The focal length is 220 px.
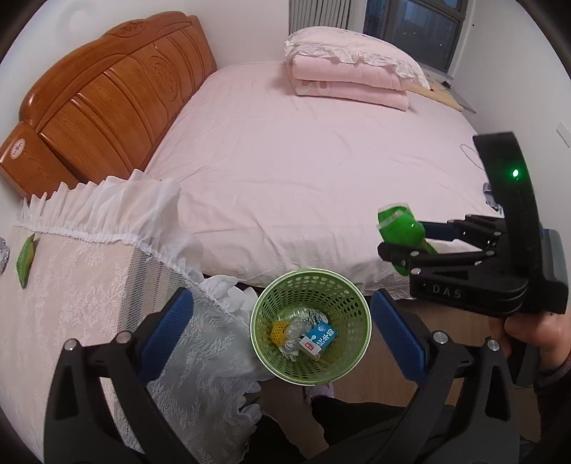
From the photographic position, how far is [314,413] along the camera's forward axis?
638 millimetres

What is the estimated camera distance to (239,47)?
1143 mm

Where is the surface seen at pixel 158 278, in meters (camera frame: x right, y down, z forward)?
(-0.151, 0.056, 0.236)

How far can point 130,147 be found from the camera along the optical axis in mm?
597

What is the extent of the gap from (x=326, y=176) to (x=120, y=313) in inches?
25.36

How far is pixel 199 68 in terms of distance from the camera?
986mm

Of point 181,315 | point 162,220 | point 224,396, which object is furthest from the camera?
point 224,396

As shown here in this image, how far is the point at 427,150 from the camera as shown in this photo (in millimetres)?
784

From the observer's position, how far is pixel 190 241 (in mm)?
309

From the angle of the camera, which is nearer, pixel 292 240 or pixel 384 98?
pixel 292 240

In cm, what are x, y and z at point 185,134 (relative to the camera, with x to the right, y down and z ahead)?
(-40.6, -41.5, 80.2)

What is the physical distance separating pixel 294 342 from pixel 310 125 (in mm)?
805

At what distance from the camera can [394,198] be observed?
631 millimetres

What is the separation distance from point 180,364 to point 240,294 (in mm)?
301

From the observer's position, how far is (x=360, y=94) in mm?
911

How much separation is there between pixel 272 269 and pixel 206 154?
1.578ft

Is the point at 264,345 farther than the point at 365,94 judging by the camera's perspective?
No

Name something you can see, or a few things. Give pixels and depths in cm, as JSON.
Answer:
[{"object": "bed", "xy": [303, 161], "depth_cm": 70.8}, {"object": "green bin", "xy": [309, 327], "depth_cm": 64.6}]
